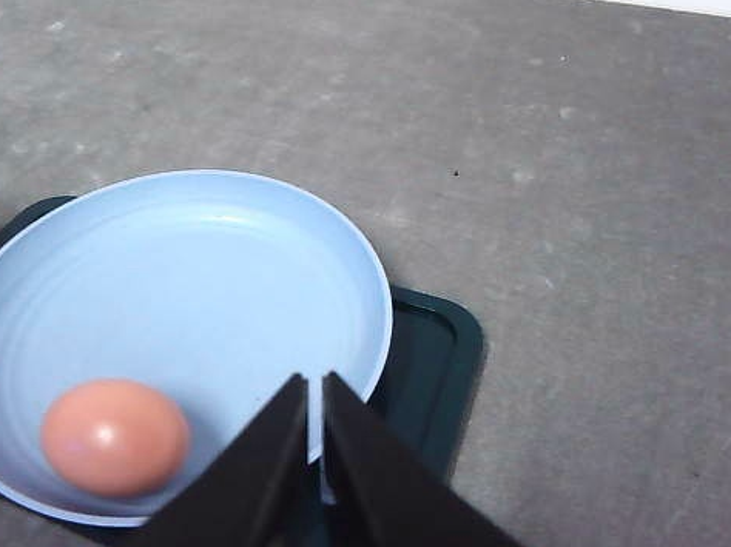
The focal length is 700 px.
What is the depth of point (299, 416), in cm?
10.5
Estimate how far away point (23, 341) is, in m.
0.33
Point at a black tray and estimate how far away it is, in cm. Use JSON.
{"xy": [424, 393], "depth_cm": 31.3}
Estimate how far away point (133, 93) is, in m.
0.52
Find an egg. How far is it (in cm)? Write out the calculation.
Position in the image: (116, 436)
Endpoints: (40, 438), (188, 438)
Size in pixels = 188 - 40 = 148 px
Actual size ≈ 5.4 cm
Distance = focal length * actual size / size in pixels = 700 * 5.4 / 148 = 25.5 cm
